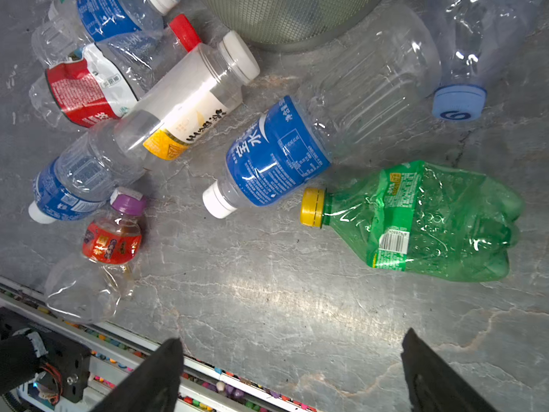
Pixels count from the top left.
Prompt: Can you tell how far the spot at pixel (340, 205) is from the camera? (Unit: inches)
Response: 7.9

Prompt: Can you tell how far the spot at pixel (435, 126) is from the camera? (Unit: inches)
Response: 8.3

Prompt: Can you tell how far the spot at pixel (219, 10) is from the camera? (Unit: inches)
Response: 8.5

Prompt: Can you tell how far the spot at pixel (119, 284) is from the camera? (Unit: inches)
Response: 13.6

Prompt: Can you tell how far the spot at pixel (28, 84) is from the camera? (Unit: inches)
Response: 15.8

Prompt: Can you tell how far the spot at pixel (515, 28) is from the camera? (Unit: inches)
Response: 6.4

